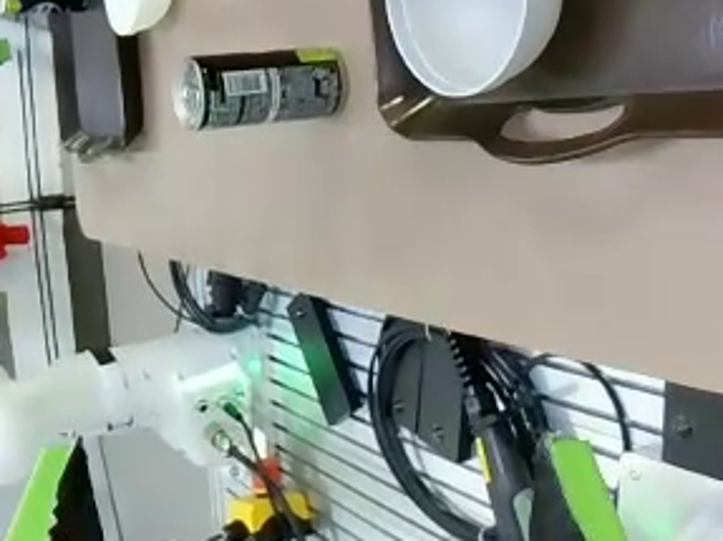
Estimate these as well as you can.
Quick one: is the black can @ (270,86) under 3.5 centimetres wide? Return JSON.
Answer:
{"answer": false}
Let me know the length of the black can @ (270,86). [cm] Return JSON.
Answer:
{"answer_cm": 12.0}
